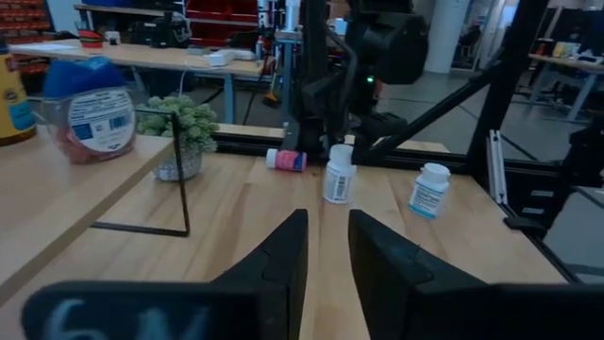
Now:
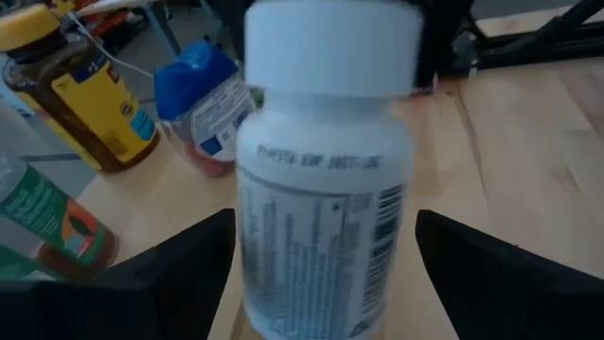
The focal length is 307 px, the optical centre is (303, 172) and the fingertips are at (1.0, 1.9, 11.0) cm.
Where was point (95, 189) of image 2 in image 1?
out of view
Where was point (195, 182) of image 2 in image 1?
[57, 166]
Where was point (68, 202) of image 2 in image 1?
out of view
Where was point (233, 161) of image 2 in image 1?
[104, 153]
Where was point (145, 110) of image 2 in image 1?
[30, 106]
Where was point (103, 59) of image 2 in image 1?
[7, 50]
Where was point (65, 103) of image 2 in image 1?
out of view
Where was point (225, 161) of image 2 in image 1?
[93, 151]
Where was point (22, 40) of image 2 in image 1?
out of view
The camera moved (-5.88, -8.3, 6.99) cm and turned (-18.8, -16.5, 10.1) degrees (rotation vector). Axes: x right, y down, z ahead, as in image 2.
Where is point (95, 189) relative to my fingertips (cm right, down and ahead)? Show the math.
In image 1: out of view, so can't triangulate
Depth by eye ≈ 28.1 cm
Right of the camera ≈ -19.3 cm
Down from the camera ≈ 1.5 cm
From the fingertips = (right, down, depth) − fingertips = (-19.3, 1.5, 28.1) − (1.0, 1.9, 11.0) = (-20.3, -0.4, 17.1) cm
Would the fingertips close on that exact spot? no
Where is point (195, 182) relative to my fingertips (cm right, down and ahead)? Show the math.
In image 1: (57, 166)
Lens distortion: small
Without the rotation = (57, 166) rotated by (18.8, 16.5, -10.1) degrees = (166, 102)
Shift in y = 102 − 182 = -80 px
Pixels from centre = 102 − 172 = -70 px
Depth = (focal length × move down − pixels from centre × move ahead) ÷ shift = (307 × (-8.3) − (-70) × 6.99) ÷ (-80) = (-2548.1 − (-489.3)) ÷ (-80) = -2058.8 ÷ (-80) = 25.7 cm
Right of the camera = (x − centre x) × depth ÷ focal length = (195 − 303) × 25.7 ÷ 307 = -9.0 cm
Down from the camera = (y − centre y) × depth ÷ focal length = (182 − 172) × 25.7 ÷ 307 = 0.8 cm
From the fingertips = (right, down, depth) − fingertips = (-9.0, 0.8, 25.7) − (1.0, 1.9, 11.0) = (-10.0, -1.1, 14.7) cm
Would the fingertips close on that exact spot? no
